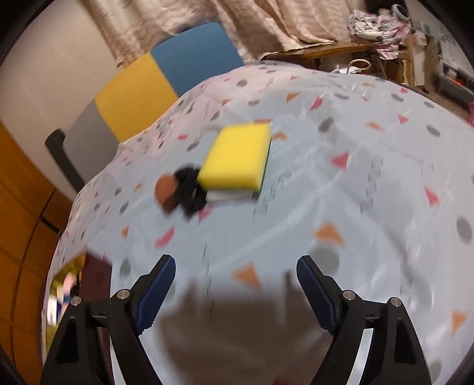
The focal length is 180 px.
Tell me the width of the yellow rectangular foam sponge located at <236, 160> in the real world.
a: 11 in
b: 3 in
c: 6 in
b
